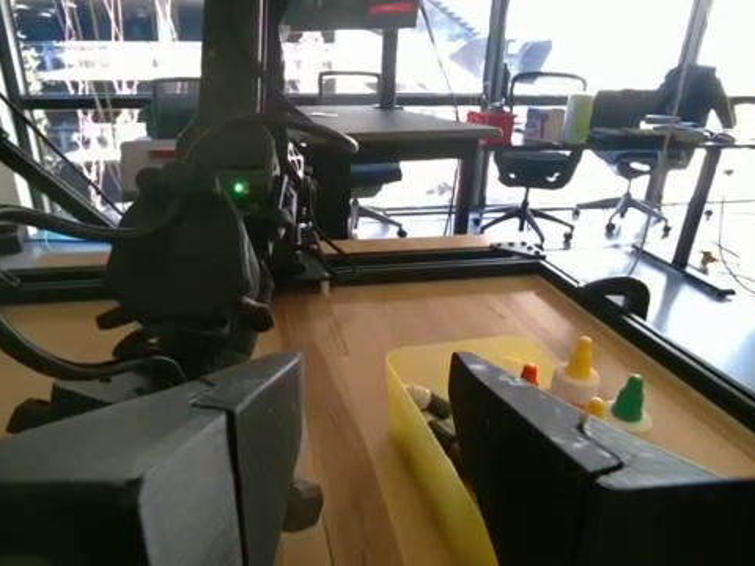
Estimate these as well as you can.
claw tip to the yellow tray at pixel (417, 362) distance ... 314 mm
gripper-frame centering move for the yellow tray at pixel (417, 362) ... 56 mm right and 149 mm down
